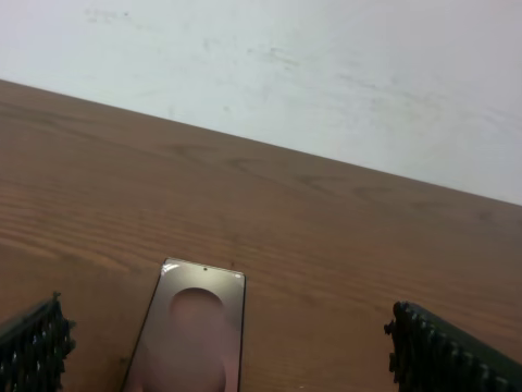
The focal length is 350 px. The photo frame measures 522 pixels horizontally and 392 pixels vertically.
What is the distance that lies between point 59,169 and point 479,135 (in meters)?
0.68

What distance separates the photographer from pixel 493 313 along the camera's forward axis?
40.7 centimetres

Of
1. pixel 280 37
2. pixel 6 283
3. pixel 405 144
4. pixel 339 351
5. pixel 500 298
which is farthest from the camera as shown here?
pixel 405 144

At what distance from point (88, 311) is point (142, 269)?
60mm

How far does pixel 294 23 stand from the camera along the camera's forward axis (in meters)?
0.53

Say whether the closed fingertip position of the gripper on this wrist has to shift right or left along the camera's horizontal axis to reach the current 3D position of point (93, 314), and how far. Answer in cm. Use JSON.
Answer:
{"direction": "left", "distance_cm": 12.1}

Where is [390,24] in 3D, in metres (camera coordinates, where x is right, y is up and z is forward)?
(0.194, 0.257, 0.540)

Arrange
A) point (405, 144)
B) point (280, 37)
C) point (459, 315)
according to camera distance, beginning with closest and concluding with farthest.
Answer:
point (459, 315), point (280, 37), point (405, 144)

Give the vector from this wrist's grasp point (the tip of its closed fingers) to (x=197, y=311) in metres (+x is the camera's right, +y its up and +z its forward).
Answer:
(-0.046, -0.062, 0.197)

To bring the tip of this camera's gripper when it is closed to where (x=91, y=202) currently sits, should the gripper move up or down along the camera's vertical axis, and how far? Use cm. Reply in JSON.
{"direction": "up", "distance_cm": 2.6}

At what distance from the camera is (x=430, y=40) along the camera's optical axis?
0.56m

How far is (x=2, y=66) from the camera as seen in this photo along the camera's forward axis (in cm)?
53.2

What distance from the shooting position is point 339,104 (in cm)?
60.2

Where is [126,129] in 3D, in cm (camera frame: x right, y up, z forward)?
(-20.4, 10.1, 52.3)

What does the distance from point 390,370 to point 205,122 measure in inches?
17.91

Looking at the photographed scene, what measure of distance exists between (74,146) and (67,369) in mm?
306

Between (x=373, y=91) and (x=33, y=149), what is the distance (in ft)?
1.67

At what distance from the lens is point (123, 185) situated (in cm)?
40.3

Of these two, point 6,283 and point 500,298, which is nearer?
point 6,283

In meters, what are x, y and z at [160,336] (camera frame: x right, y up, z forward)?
(-0.076, -0.106, 0.261)

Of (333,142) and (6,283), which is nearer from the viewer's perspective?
(6,283)

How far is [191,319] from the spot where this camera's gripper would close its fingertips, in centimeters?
20.5

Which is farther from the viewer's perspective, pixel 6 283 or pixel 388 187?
pixel 388 187

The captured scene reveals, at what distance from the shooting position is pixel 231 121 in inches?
23.80

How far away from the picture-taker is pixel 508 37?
0.56m

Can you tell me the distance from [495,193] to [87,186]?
2.417 ft

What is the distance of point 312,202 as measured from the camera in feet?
1.64
